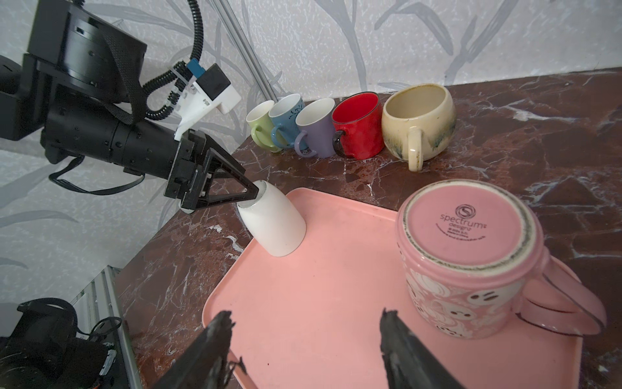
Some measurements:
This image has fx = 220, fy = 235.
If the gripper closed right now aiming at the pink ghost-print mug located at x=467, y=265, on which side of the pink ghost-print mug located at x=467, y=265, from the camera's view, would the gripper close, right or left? Left
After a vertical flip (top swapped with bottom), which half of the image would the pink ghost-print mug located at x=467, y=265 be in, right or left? Right
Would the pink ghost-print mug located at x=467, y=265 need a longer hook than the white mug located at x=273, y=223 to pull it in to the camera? No
